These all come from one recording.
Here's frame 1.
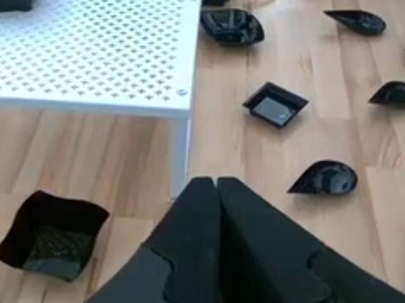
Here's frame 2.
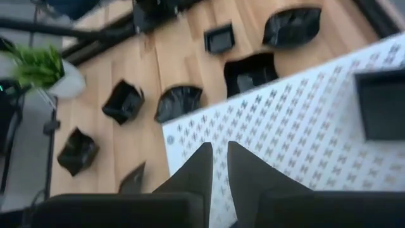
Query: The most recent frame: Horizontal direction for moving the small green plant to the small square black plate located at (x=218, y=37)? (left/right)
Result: right
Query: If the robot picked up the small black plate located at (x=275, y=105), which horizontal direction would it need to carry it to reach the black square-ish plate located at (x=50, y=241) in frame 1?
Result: left
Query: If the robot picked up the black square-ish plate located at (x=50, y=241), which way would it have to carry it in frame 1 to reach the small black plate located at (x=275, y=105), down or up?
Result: up
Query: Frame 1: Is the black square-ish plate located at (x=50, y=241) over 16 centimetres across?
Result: no
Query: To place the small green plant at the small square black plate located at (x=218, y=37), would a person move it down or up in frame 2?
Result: up
